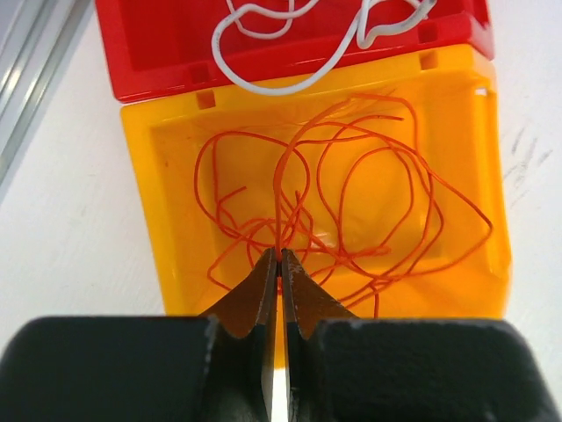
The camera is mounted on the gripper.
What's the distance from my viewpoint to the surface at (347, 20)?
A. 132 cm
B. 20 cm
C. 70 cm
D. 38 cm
B
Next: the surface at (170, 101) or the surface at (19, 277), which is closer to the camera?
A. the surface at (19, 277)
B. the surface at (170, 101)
B
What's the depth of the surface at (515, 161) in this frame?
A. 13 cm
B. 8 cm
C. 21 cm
C
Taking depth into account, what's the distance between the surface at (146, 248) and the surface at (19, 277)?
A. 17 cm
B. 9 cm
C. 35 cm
B
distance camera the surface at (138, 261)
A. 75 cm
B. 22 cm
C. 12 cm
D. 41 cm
B
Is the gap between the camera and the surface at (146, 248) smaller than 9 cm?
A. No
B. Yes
A
